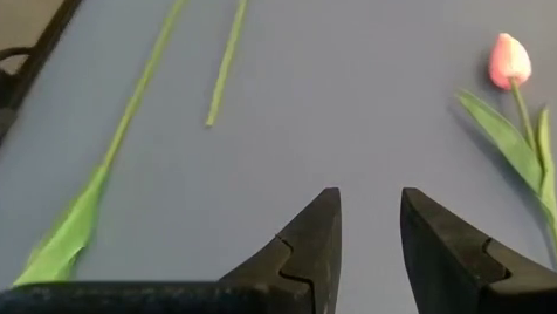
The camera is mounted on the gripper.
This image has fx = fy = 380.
**Question:** On which side of the green leaf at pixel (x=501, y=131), right or left as the camera sees it, should a brace go so it doesn't tip when the gripper pulls it sideways?
**Answer:** left

**Question:** Could the gripper sweep through the whole right half of the photo and hit the green leaf?
**Answer:** yes

